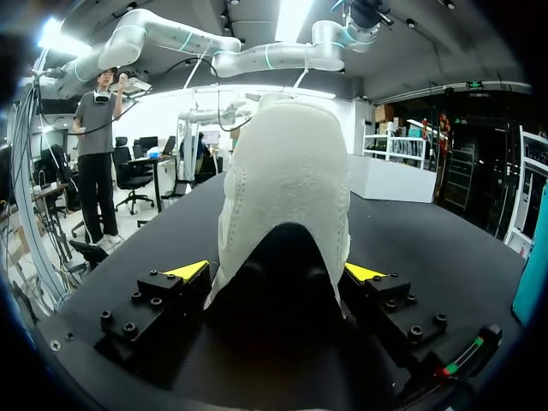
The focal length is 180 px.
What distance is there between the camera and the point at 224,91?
384.9 cm

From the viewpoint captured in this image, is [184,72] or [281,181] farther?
[184,72]

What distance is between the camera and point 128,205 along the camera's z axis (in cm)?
221.8

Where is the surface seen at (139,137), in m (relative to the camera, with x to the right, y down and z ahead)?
(-4.000, -1.900, 3.964)

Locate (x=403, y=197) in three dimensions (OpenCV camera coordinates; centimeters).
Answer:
(35.4, -1.3, 40.9)

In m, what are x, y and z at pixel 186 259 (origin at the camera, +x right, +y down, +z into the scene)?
(-0.083, 0.054, 0.148)

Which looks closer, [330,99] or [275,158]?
[275,158]

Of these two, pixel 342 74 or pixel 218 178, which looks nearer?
pixel 218 178

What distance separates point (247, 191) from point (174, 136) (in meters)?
2.283

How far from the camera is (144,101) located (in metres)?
3.699

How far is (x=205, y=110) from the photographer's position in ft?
5.272

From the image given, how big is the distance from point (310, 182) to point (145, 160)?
1.900 m

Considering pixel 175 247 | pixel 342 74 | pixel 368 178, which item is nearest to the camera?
pixel 175 247

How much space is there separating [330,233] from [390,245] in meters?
0.173

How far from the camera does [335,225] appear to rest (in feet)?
0.241

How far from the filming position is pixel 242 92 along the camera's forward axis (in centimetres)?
132.3

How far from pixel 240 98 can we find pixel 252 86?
11.255ft

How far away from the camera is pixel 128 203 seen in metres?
2.303

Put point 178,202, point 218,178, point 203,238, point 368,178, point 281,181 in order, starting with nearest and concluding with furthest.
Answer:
point 281,181 → point 203,238 → point 178,202 → point 368,178 → point 218,178

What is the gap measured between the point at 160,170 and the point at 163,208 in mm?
812

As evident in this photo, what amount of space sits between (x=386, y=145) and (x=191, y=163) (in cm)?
438.1

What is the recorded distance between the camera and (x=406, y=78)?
2444 mm

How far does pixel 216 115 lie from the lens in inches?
63.09
